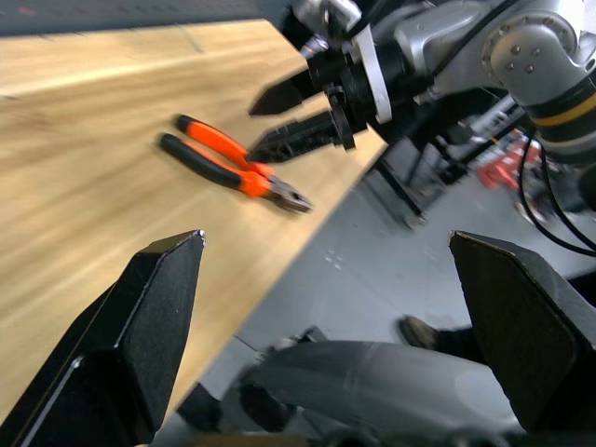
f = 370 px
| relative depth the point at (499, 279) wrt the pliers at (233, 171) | -242 mm |
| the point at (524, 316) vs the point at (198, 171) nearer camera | the point at (524, 316) |
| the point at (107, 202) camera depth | 251 mm |
